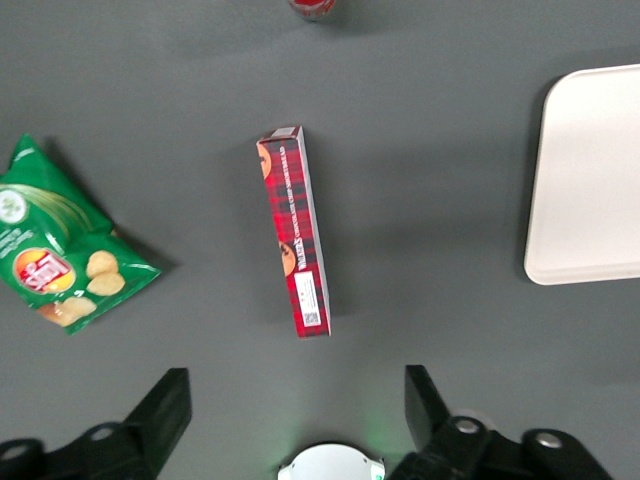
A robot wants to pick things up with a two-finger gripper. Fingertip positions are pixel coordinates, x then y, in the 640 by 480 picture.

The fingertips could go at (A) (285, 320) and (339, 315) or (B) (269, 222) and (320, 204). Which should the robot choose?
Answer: B

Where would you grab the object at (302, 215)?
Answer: [[273, 241], [325, 233]]

